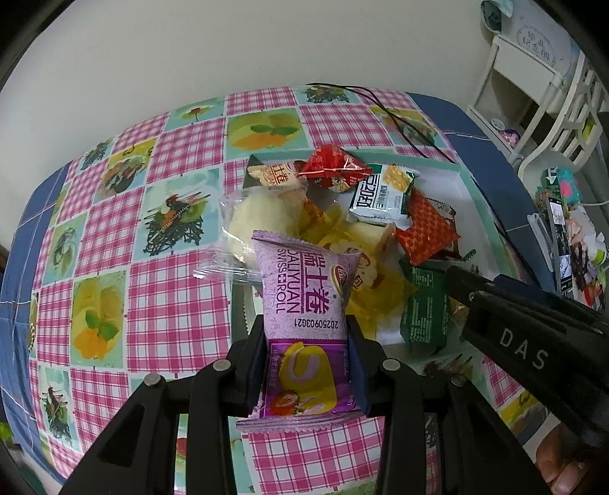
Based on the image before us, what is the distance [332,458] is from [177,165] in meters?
0.39

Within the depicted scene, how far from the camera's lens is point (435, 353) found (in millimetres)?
174

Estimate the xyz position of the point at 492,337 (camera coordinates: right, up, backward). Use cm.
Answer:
(6.5, -2.6, -5.8)

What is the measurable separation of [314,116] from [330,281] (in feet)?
1.05

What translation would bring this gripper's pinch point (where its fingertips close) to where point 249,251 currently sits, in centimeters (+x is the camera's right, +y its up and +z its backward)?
(-3.6, 4.1, -2.2)

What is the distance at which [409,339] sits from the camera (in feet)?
0.55

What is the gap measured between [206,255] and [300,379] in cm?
17.7

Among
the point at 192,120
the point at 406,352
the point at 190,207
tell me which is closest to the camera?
the point at 406,352

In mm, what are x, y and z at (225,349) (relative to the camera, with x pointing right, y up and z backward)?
(-69, -78, -189)

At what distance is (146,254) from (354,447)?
0.938 feet

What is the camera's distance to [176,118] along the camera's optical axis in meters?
0.33

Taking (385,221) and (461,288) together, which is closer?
(461,288)

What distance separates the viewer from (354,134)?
30.3 cm

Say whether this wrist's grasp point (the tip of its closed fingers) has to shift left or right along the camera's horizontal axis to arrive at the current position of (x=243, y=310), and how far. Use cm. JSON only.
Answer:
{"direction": "left", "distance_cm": 4.6}

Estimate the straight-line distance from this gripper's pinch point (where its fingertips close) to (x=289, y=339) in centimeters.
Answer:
3.9

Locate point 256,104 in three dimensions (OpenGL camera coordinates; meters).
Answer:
(-0.081, 0.275, -0.336)

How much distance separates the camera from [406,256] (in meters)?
0.21

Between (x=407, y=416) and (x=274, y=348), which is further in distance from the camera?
(x=274, y=348)

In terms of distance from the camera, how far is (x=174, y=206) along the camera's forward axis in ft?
0.83

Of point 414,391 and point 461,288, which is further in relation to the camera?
point 461,288

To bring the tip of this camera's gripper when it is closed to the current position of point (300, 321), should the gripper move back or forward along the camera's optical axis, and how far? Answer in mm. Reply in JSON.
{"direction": "back", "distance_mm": 35}

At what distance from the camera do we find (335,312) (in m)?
0.10

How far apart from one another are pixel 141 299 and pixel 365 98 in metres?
0.48

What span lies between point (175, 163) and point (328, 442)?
37.9cm

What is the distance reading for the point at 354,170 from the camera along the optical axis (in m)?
0.20

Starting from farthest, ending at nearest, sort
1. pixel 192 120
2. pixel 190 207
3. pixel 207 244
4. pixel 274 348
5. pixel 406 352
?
pixel 192 120 → pixel 190 207 → pixel 207 244 → pixel 406 352 → pixel 274 348

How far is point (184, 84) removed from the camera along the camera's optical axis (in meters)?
0.31
